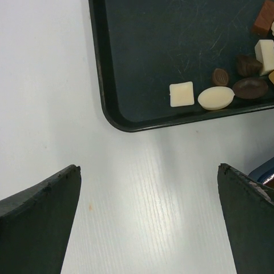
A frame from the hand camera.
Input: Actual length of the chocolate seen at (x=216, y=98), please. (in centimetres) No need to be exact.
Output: 4 centimetres
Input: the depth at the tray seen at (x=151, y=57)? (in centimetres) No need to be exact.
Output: 32 centimetres
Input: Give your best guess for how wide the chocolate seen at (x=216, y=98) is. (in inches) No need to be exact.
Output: 1 inch
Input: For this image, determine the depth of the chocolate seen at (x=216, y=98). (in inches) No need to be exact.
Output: 11 inches
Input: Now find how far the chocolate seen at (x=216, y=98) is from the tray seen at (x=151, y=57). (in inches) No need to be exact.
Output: 4 inches
